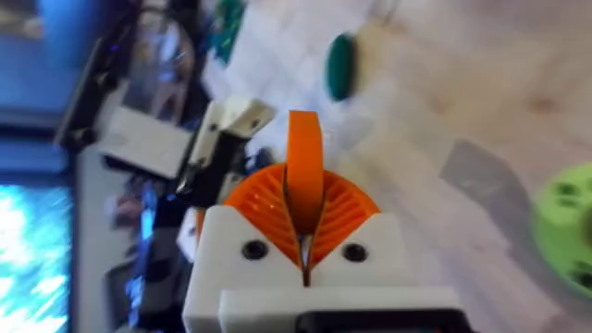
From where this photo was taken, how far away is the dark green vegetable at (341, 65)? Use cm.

It's 43.4 centimeters away.

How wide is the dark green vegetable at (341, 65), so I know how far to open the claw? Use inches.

It measures about 1.7 inches.

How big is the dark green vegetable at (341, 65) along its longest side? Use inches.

Maybe 3.5 inches.

